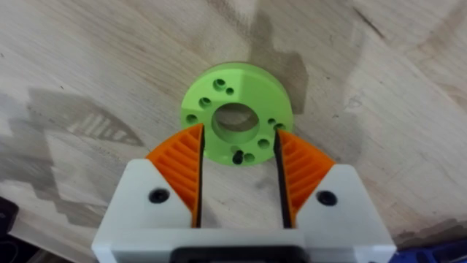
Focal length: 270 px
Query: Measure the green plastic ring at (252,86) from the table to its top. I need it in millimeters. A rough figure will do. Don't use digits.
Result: thirty-five millimetres
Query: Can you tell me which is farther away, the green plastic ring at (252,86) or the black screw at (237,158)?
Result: the black screw
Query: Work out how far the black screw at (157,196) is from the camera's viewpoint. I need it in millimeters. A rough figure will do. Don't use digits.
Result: ninety-four millimetres
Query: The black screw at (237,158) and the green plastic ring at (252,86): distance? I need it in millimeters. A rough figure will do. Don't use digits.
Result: sixty-two millimetres
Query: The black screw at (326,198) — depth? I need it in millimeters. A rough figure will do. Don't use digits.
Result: ninety-three millimetres
